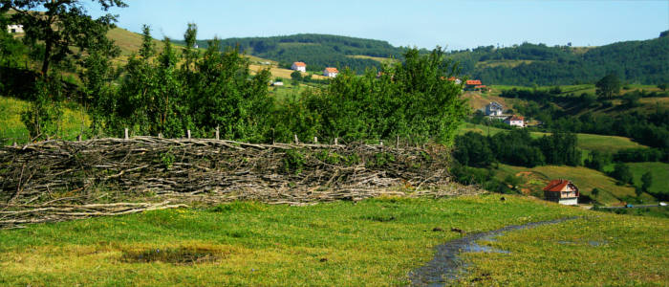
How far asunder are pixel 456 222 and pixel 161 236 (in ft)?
33.9

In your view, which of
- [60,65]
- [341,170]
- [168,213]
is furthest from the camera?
[60,65]

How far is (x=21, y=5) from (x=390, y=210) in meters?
31.6

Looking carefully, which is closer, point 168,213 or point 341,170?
point 168,213

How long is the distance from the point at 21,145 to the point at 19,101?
2382 cm

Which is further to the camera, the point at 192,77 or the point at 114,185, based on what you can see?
the point at 192,77

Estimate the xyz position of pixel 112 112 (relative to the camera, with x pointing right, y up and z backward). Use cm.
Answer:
(-968, 135, -2178)

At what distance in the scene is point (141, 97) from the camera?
21.3 metres

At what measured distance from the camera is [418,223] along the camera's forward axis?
17.6 metres

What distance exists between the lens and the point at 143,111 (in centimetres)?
2148

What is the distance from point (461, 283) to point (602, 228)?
1061 cm

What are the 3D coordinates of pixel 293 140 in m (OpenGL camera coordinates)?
(-2.18, 0.18, -26.77)

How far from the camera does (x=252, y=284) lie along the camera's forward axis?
30.2 feet

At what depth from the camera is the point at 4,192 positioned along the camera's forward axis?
1447cm

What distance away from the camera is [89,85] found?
21594mm

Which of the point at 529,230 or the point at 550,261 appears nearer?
the point at 550,261

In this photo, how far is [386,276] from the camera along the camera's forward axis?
10.1m

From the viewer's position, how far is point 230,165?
1966 centimetres

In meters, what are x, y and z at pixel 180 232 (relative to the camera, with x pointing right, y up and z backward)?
(-4.23, -2.45, -13.71)

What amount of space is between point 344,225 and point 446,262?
16.4 feet

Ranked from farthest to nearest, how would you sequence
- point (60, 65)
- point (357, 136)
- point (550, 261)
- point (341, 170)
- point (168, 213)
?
point (60, 65), point (357, 136), point (341, 170), point (168, 213), point (550, 261)

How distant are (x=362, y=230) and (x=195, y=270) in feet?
21.6

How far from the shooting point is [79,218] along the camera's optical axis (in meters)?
14.6
